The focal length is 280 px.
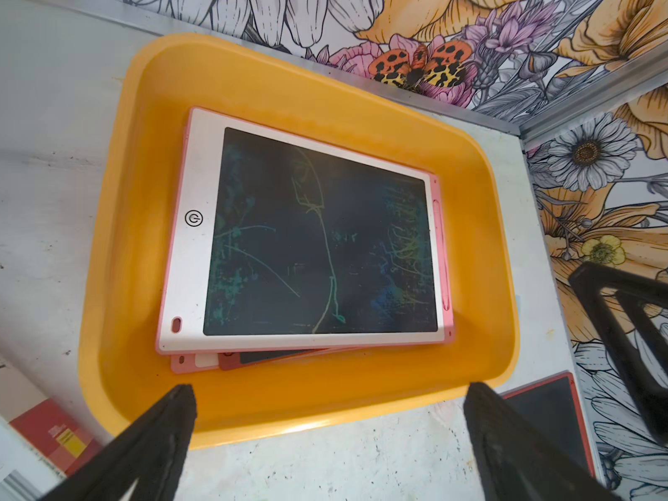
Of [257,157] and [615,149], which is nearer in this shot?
[257,157]

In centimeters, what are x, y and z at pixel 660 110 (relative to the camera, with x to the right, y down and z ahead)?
(49.2, -19.8, 41.8)

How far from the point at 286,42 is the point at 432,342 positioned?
1.180ft

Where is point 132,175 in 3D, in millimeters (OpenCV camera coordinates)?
(-127, -44, 176)

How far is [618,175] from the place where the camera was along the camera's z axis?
0.462 m

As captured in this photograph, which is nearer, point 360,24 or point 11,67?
point 11,67

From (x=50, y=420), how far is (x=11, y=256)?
0.340 feet

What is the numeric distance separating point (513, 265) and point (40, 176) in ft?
1.757

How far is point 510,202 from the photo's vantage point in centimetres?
45.3

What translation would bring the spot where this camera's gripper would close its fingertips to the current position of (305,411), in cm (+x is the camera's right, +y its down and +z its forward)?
(-1.8, 5.0, 8.9)

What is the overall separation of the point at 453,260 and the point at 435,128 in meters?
0.147

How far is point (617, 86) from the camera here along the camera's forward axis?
43.9 cm

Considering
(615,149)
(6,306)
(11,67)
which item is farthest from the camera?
(615,149)

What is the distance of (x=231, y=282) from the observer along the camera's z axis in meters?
0.224

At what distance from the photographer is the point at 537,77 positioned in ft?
1.428

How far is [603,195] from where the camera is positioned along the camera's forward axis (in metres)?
0.481

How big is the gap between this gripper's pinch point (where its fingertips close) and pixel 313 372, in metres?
0.146

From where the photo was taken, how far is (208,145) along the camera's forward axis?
23.8 centimetres

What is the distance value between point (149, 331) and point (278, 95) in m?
0.204

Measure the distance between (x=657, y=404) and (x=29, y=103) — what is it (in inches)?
16.14

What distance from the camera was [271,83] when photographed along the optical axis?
0.233 m

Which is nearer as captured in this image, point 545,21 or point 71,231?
point 71,231

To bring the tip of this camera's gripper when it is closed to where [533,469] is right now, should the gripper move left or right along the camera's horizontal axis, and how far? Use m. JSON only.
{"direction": "right", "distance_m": 0.047}

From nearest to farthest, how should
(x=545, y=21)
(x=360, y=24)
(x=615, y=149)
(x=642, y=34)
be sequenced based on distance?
(x=360, y=24) → (x=545, y=21) → (x=642, y=34) → (x=615, y=149)

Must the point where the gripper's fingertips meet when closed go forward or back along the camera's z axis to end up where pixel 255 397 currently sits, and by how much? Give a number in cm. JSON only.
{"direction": "forward", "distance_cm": 9.6}

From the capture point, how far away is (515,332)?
286 millimetres

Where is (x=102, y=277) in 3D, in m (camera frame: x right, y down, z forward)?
(-0.121, 0.013, 0.147)
